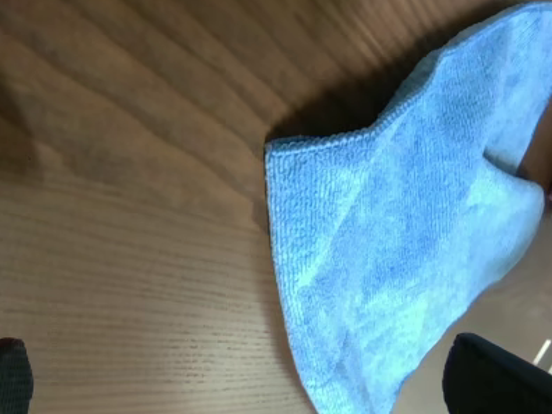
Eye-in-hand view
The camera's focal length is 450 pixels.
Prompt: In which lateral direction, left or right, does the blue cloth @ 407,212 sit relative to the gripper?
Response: right

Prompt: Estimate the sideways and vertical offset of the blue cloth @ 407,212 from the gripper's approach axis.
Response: right 0.099 m; down 0.045 m

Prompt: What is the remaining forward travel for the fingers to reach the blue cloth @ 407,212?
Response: around 0.150 m

